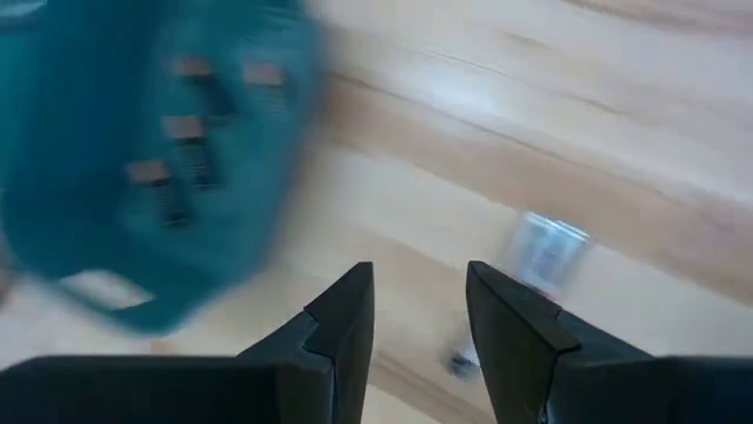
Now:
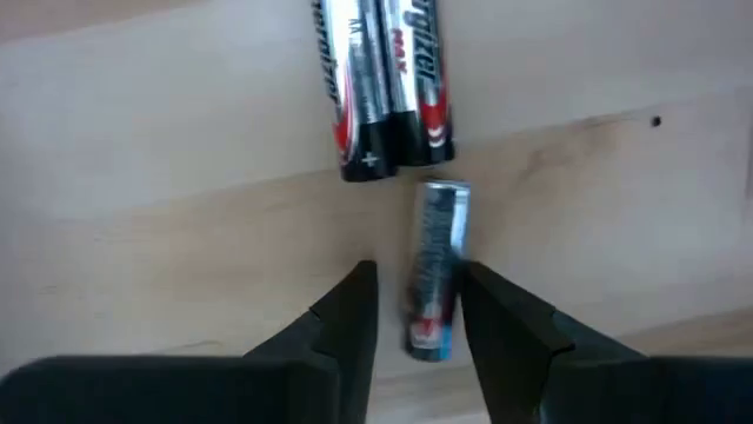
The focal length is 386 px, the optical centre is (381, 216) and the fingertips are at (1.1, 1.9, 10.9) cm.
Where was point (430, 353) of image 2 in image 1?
[460, 367]
